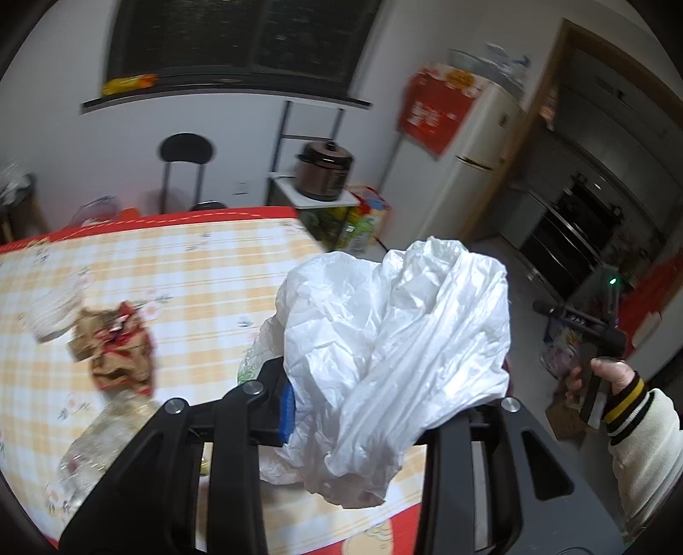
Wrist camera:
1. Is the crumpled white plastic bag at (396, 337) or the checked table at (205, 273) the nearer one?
the crumpled white plastic bag
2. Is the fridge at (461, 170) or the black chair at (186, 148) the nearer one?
the black chair
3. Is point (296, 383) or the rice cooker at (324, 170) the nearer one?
point (296, 383)
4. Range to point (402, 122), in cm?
148.4 centimeters
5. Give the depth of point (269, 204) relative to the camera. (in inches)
61.5 inches
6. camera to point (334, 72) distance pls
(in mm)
1243 millimeters
